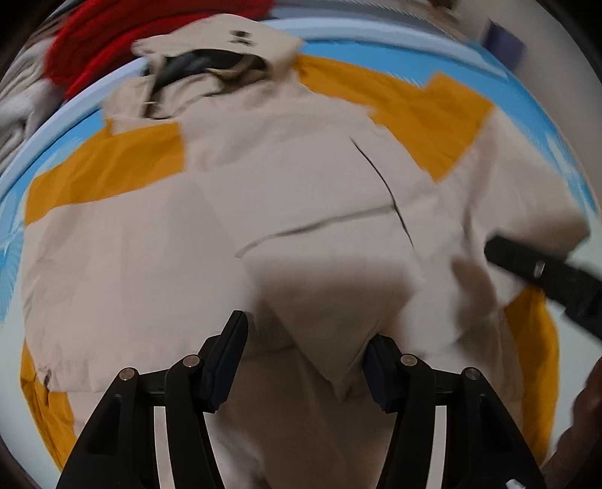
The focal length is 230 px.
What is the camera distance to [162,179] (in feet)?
0.57

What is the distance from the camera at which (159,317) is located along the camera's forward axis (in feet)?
0.46

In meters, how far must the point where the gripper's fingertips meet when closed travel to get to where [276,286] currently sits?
0.03

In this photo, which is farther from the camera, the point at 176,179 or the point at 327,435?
the point at 176,179

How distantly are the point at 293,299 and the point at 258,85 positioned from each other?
8.89 inches

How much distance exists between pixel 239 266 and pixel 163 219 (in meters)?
0.08

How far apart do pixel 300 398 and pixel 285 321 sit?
0.170 ft

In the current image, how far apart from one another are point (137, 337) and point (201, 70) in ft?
1.09

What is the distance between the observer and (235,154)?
0.18 meters

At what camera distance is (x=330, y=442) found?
116 mm

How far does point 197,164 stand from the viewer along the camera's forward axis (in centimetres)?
17.8

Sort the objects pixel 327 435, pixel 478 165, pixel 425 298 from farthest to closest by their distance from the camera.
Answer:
pixel 478 165
pixel 425 298
pixel 327 435

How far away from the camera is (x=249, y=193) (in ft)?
0.53

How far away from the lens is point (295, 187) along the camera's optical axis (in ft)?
0.52

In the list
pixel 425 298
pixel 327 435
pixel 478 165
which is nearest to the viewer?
pixel 327 435

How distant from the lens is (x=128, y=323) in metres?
0.14

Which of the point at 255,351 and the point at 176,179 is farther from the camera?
the point at 176,179

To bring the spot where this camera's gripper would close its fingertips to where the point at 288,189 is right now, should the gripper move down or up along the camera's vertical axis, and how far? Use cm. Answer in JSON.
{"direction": "up", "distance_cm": 8.1}

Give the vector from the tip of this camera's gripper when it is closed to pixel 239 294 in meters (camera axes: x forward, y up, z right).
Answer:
(0.018, 0.009, -0.040)

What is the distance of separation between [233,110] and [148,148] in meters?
0.10

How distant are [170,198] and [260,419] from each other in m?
0.18

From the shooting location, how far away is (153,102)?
7.21 inches

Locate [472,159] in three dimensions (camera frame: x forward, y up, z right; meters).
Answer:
(0.199, 0.112, 0.202)

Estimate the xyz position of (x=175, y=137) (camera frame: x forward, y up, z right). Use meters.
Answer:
(0.175, 0.110, -0.117)

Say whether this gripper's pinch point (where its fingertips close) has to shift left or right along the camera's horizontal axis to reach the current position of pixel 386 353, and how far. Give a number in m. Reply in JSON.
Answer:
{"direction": "right", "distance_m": 0.035}

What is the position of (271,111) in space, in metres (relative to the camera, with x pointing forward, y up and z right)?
(0.205, 0.148, -0.030)

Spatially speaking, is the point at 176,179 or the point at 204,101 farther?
the point at 204,101
